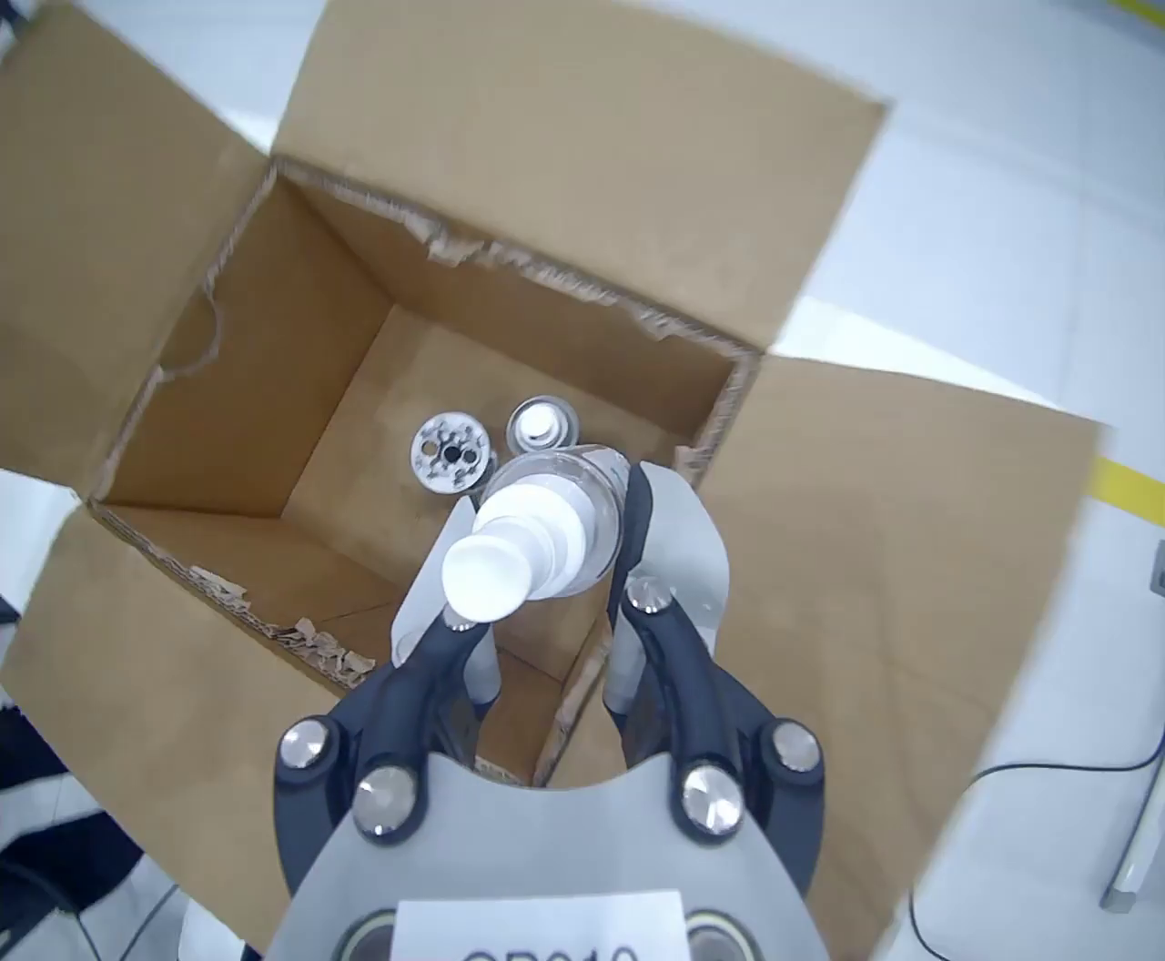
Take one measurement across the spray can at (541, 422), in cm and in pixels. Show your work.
Actual size ≈ 4.4 cm
Edges: (506, 429), (577, 416)
Size in the image = √((577 - 506)² + (429 - 416)²) = 72 px
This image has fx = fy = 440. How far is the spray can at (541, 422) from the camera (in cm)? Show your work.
Distance = focal length · actual size / size in the image = 440 · 4.4 / 72 = 26.9 cm
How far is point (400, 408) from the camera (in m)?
0.39
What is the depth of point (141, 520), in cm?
25.6
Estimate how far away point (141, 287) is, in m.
0.23
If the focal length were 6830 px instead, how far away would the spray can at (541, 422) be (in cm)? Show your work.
Distance = focal length · actual size / size in the image = 6830 · 4.4 / 72 = 417.4 cm
